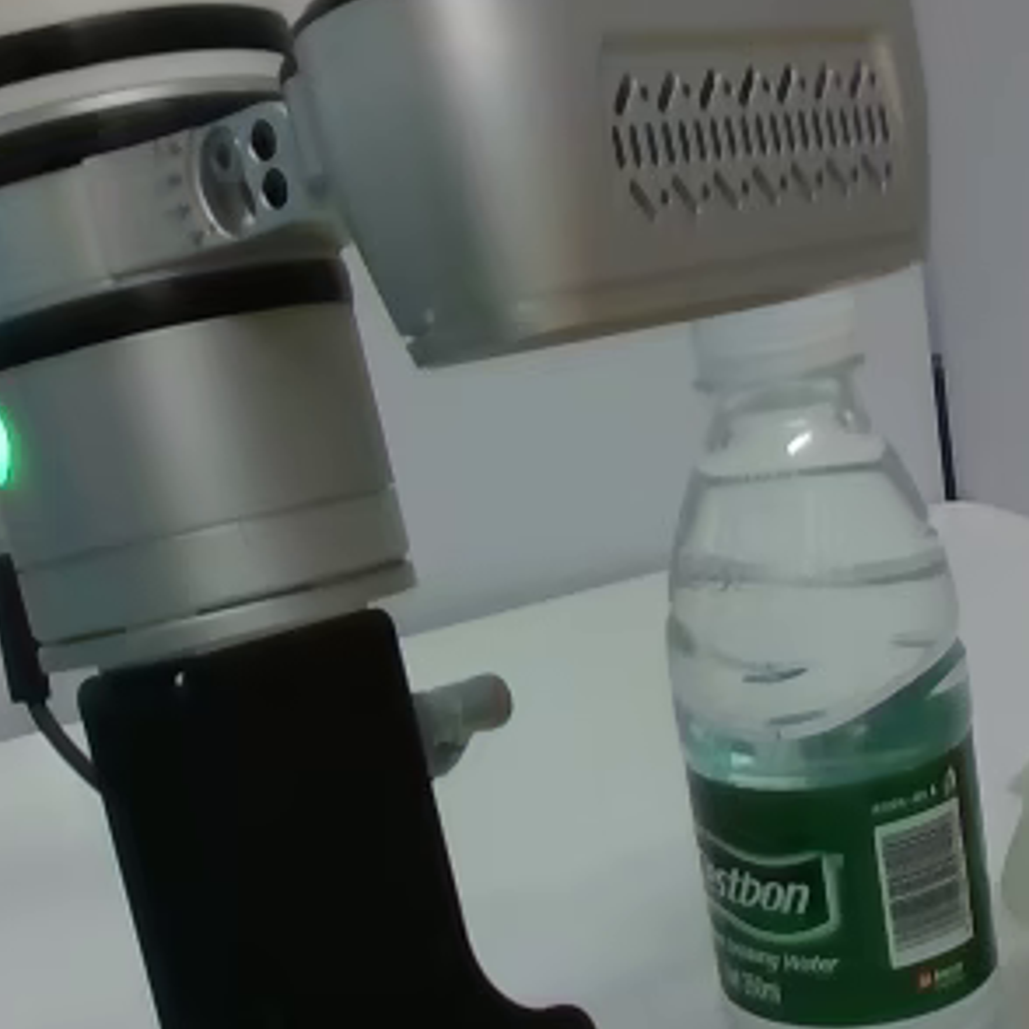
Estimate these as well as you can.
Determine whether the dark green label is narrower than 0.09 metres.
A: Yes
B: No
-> A: Yes
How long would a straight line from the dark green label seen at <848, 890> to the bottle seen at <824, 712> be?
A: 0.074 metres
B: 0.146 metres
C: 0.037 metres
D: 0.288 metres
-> C: 0.037 metres
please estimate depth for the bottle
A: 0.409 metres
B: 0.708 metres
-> A: 0.409 metres
